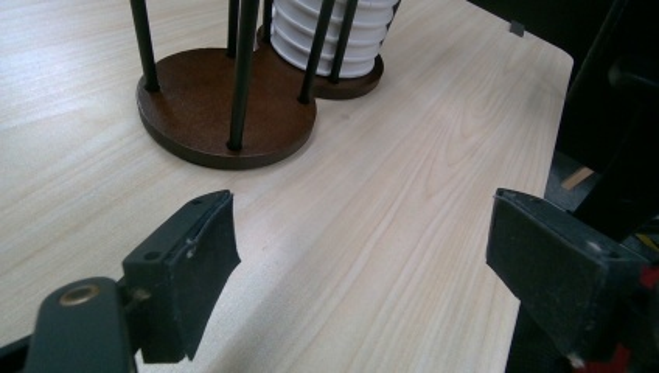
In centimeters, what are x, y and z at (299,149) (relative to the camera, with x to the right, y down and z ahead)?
(-1.9, -2.3, 21.4)

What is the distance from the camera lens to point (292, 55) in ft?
0.803

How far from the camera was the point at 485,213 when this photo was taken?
22.3 cm

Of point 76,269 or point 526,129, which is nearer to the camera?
point 76,269

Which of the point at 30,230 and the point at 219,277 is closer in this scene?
the point at 219,277

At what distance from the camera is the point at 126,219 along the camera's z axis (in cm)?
15.6

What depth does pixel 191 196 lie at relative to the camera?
0.565 ft

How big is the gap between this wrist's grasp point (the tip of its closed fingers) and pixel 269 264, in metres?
0.068

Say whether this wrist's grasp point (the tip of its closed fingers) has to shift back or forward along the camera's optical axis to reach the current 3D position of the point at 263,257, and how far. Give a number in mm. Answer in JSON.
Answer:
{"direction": "forward", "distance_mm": 49}

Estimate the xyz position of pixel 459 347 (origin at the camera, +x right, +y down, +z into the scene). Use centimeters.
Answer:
(6.2, 7.7, 16.0)

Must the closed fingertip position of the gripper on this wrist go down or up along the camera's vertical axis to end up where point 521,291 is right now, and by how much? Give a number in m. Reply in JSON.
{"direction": "down", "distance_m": 0.017}

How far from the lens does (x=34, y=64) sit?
199 mm

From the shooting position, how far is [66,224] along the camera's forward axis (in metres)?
0.147

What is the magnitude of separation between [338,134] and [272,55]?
81 millimetres

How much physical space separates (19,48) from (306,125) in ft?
0.590

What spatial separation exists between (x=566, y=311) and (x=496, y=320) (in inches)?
5.01

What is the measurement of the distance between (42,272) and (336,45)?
201 millimetres

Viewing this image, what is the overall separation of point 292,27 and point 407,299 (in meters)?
0.189

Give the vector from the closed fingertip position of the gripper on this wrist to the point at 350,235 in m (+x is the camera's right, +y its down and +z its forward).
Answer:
(0.002, 0.019, 0.070)

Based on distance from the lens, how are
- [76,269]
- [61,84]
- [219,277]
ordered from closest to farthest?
[219,277] < [76,269] < [61,84]

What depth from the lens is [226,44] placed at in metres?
0.266

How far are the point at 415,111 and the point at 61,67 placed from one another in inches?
9.64

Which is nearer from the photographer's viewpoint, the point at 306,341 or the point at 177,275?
the point at 177,275

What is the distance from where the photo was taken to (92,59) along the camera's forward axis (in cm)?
21.4

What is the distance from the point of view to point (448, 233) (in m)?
0.203

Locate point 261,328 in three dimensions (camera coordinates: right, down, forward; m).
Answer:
(-0.029, 0.060, 0.142)

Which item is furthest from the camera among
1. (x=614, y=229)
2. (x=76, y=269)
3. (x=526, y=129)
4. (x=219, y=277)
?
(x=614, y=229)
